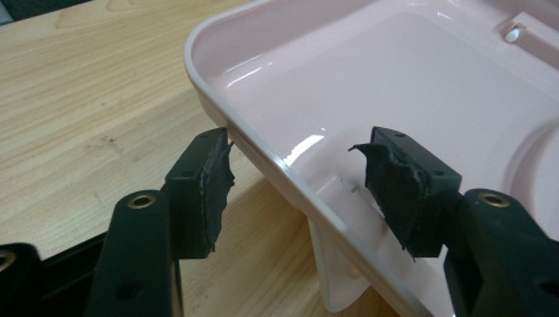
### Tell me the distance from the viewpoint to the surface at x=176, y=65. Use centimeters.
It's about 23.3 cm away.

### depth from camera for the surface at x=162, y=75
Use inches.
Somewhere near 8.9 in.

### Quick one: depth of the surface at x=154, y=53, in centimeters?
Maybe 23.4 cm.

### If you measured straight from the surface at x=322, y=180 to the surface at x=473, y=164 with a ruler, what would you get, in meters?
Somewhere around 0.096 m.

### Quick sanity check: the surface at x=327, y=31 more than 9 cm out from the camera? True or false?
true

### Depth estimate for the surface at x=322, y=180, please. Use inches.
Looks like 5.3 in.

